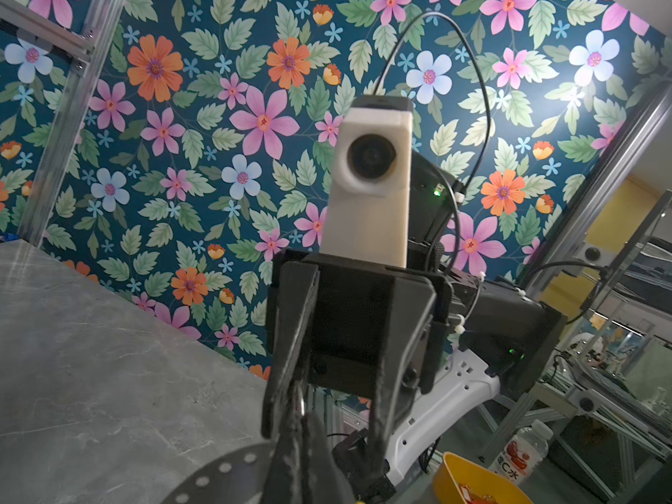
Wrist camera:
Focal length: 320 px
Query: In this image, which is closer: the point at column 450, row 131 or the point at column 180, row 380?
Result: the point at column 180, row 380
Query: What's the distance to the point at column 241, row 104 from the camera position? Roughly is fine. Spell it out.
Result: six hundred forty-seven millimetres
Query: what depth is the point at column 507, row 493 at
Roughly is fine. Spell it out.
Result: seven hundred fifty-eight millimetres
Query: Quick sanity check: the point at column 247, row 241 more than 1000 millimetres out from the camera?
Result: no
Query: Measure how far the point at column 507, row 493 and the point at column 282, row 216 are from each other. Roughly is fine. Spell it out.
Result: seven hundred seventy-one millimetres
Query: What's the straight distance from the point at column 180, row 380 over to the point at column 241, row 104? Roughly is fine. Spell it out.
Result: five hundred nineteen millimetres
